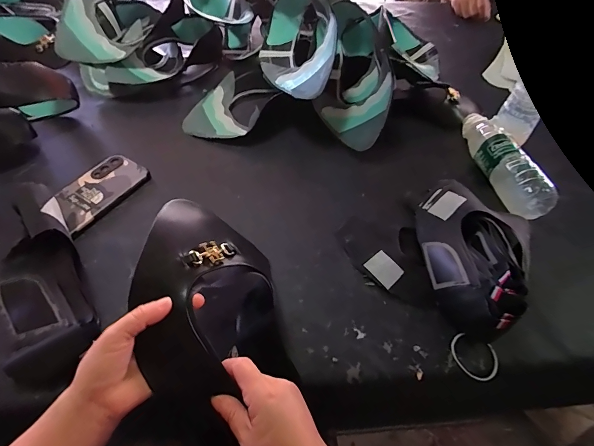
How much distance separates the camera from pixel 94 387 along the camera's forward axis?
0.862ft

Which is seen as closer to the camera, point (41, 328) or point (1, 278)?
point (41, 328)

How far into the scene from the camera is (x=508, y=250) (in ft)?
1.35

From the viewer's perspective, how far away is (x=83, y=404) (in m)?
0.26

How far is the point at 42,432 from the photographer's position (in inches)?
10.13

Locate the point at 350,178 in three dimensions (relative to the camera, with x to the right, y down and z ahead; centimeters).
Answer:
(8.7, -7.2, 56.1)

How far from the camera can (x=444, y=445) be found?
3.160ft

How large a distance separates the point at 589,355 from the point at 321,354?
0.32 metres

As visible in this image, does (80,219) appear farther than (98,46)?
No

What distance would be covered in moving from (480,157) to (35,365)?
0.66 m

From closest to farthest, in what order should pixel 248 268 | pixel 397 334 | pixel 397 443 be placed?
pixel 248 268 → pixel 397 334 → pixel 397 443

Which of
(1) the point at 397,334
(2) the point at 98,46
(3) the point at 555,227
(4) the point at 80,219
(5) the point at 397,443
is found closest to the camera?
(1) the point at 397,334

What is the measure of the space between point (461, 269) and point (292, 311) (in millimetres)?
206

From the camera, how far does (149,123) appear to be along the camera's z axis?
0.63 meters

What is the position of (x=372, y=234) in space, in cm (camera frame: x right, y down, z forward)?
(10.3, 1.6, 47.3)

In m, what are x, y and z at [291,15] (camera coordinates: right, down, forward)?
(-0.011, -0.409, 0.686)

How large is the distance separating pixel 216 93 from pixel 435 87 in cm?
46.2

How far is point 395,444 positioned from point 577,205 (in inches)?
28.81

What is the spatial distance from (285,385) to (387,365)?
5.98 inches

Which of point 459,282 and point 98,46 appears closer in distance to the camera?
point 459,282

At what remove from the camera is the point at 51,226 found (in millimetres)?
413

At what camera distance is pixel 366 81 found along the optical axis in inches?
24.12

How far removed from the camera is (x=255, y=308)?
0.38m
